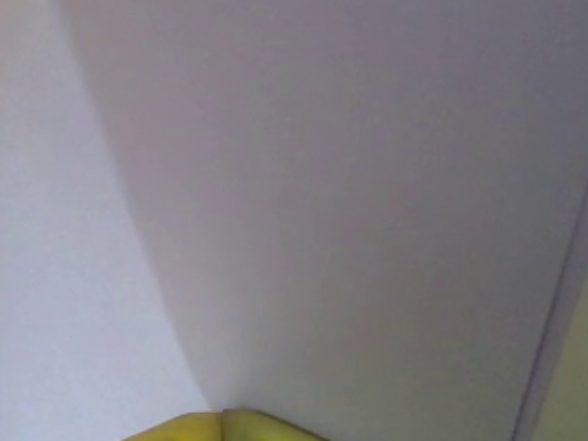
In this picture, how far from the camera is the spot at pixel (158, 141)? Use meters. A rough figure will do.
0.09
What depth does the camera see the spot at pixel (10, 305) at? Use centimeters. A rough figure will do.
13
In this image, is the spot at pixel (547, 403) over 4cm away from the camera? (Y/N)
Y.
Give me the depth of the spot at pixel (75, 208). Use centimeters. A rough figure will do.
11
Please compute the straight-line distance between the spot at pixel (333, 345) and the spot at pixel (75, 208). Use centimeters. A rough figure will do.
5
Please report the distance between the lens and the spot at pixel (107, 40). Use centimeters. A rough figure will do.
9
